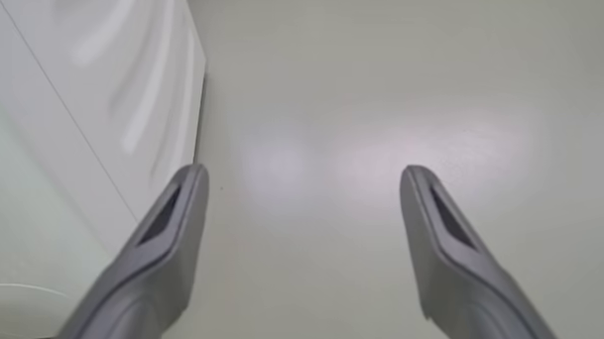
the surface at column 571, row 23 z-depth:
720mm
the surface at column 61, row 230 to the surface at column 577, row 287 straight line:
442mm
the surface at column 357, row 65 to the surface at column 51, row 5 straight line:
486mm
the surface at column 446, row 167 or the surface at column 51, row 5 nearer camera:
The surface at column 51, row 5
